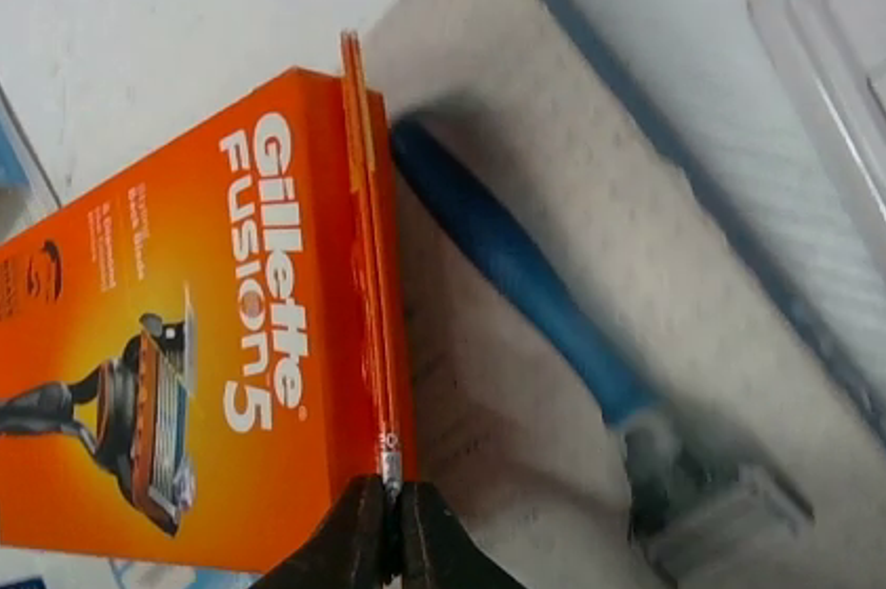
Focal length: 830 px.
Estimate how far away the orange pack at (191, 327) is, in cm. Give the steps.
Real size ≈ 9.7 cm
Edges: (176, 139), (212, 565)
Apparent size = √((212 - 176)² + (565 - 139)²) = 428 px
Depth = focal length · real size / apparent size = 830 · 9.7 / 428 = 18.8 cm
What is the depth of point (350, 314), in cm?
15.9
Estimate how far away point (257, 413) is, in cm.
17.1
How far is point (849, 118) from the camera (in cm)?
16.5
